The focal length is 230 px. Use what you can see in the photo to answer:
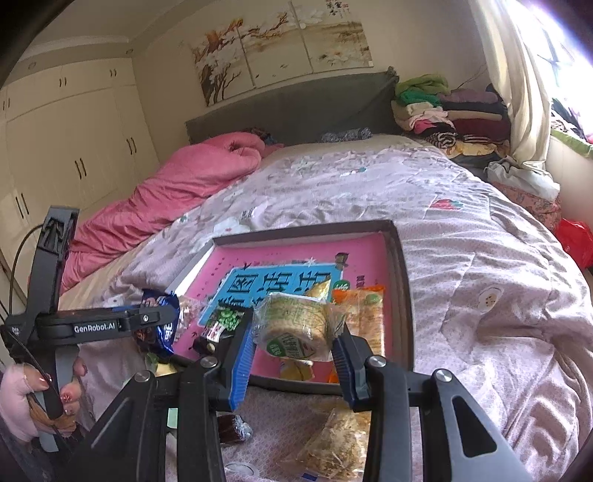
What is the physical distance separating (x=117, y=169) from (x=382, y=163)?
263.8 centimetres

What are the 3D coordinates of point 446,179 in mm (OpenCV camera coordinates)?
(409, -215, 484)

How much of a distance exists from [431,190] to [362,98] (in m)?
1.686

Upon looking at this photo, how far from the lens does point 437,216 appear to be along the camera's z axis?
32.6 centimetres

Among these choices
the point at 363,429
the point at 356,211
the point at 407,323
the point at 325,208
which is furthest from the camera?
the point at 325,208

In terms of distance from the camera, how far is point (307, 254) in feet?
1.053

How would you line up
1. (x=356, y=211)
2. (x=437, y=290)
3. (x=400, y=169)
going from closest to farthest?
(x=437, y=290), (x=356, y=211), (x=400, y=169)

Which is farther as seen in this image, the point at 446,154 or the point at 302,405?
the point at 446,154

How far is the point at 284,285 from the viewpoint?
0.280 metres

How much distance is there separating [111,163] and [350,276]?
2.764 metres

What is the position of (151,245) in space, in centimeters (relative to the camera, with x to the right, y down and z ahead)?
(-39.2, -3.8, 54.0)

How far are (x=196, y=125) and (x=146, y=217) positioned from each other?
1993 millimetres

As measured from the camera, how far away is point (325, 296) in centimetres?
21.9

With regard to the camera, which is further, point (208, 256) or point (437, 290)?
point (208, 256)

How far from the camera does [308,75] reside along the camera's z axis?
165.5 cm

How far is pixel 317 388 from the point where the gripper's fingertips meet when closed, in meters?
0.058

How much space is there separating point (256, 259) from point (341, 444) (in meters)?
0.283

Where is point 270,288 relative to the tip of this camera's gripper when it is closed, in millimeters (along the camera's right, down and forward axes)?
(-31, 0, 152)

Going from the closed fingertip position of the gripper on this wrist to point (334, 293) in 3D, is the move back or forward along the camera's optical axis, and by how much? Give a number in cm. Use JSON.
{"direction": "forward", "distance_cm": 9.1}

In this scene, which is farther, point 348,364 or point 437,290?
point 437,290

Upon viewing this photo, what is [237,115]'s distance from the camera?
190.4 centimetres

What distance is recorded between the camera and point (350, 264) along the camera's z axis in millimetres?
278

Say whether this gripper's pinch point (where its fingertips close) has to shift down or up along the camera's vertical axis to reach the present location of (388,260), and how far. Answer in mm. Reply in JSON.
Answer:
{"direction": "up", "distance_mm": 35}

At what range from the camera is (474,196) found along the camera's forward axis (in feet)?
1.205

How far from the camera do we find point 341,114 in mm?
1661

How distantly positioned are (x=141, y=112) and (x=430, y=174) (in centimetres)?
326.9

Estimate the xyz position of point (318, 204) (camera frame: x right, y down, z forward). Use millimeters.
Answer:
(56, -123, 498)
